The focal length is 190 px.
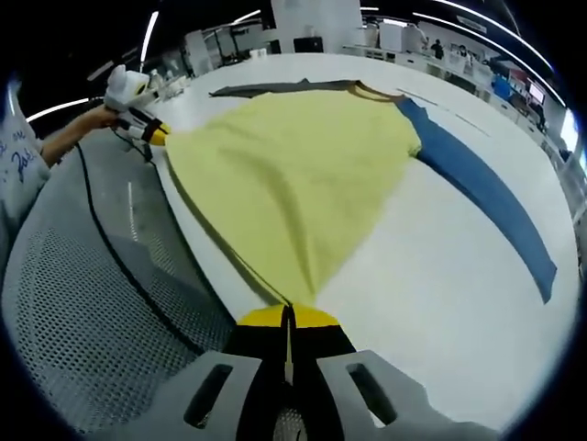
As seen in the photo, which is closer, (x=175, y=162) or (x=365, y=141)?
(x=365, y=141)

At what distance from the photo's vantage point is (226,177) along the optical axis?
0.686 ft

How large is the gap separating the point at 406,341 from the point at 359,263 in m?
0.070

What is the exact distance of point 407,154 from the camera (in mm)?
194

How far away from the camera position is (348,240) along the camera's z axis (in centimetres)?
14.5

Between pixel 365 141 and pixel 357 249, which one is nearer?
pixel 357 249

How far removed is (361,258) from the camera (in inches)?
5.38

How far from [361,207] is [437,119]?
314 millimetres

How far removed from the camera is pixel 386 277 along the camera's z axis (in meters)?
0.124

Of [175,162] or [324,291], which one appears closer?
[324,291]

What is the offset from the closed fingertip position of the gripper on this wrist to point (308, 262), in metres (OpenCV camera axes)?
(0.002, -0.026, 0.010)

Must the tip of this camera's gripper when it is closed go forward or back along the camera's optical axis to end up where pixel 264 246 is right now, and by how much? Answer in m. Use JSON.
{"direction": "forward", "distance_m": 0.026}

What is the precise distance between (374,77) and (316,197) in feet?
1.857

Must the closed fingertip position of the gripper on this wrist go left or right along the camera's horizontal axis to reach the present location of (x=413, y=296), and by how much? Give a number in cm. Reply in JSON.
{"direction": "right", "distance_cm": 7.7}

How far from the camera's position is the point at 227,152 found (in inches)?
9.39

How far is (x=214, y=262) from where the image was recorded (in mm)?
155

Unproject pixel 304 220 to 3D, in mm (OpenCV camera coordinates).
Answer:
(11, -1, 153)

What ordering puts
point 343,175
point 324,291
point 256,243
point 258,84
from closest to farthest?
point 324,291 < point 256,243 < point 343,175 < point 258,84

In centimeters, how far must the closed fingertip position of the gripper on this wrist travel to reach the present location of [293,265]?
2.8

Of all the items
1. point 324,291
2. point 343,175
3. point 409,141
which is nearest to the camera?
point 324,291

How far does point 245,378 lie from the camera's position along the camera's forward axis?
4.7 cm

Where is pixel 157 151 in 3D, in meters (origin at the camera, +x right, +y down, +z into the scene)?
(-0.286, -0.151, 0.327)

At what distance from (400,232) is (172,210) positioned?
0.244 m

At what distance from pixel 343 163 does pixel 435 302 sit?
0.160 meters

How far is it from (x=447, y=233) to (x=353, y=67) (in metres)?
0.747

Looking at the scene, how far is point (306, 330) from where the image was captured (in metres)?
0.080

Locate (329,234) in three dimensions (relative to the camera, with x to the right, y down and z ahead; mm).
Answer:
(30, 10, 147)
